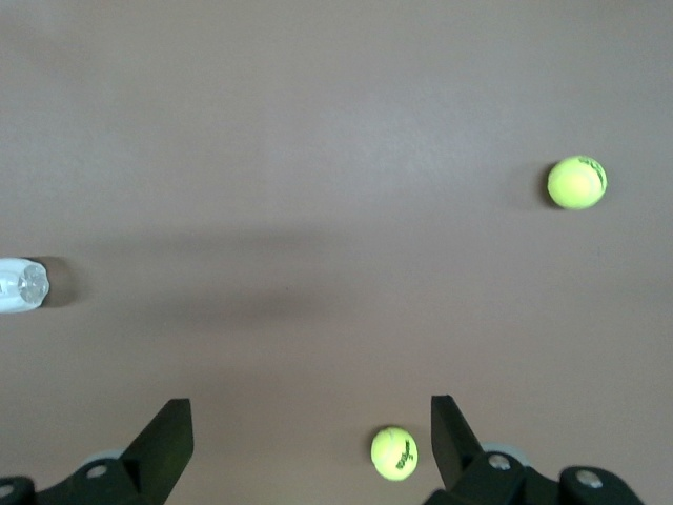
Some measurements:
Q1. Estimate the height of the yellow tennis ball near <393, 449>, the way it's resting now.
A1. 58 millimeters.

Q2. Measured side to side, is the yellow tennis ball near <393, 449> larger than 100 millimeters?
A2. No.

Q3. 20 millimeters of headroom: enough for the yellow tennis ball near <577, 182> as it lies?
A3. No.

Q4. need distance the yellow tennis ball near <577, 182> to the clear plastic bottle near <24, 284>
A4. 729 millimeters.

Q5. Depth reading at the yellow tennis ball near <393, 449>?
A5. 580 millimeters.

